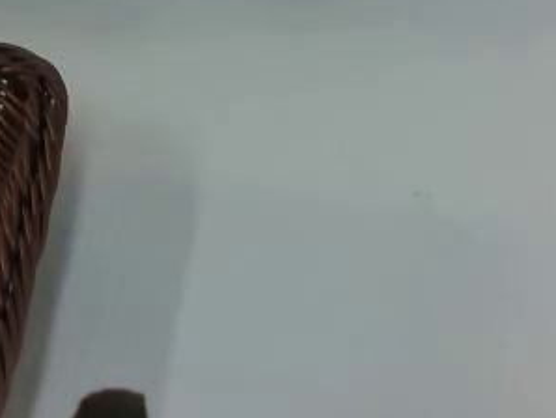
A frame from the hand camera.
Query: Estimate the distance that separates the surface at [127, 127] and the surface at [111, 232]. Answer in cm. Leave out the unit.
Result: 5.9
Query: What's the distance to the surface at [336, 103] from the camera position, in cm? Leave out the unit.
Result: 52.8
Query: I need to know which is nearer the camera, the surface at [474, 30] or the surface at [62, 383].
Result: surface at [62, 383]
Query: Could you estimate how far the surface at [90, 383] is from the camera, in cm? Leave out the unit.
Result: 43.5
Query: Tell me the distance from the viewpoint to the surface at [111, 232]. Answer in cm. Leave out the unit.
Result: 47.9
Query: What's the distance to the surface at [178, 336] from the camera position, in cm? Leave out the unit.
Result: 44.8
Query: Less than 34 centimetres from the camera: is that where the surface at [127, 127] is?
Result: no
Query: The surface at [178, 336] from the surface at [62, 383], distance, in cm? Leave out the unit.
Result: 4.8
